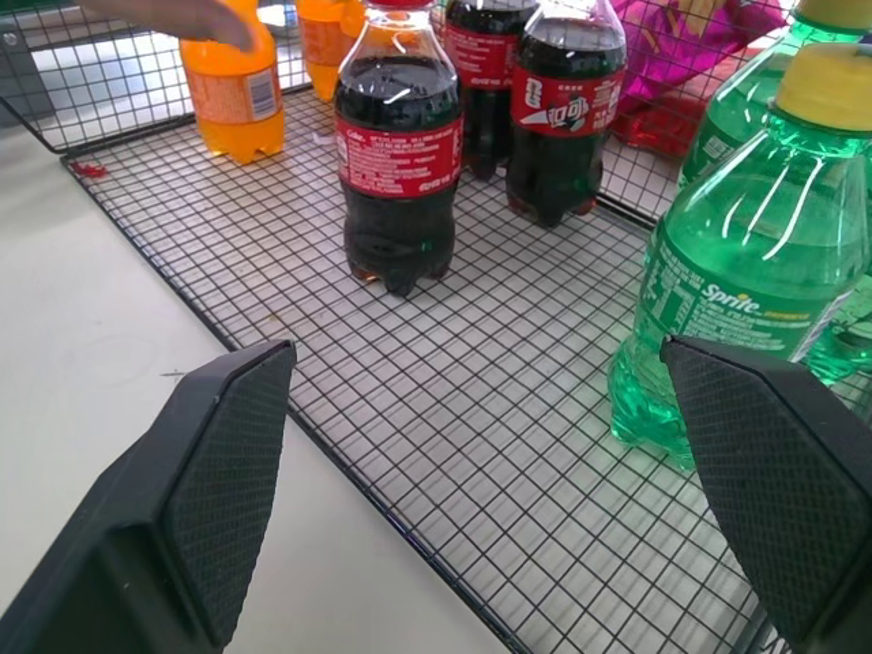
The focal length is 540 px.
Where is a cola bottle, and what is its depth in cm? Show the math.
Position in the image: (399, 151)
Edges: (338, 148), (461, 148)
Size in the image = 461 - 338 = 123 px
Physical size ≈ 6.0 cm
Distance from the camera = focal length * physical size / size in the image = 540 * 6.0 / 123 = 26.3 cm
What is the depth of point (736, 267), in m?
0.17
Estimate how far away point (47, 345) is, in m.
0.28
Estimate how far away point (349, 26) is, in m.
0.41
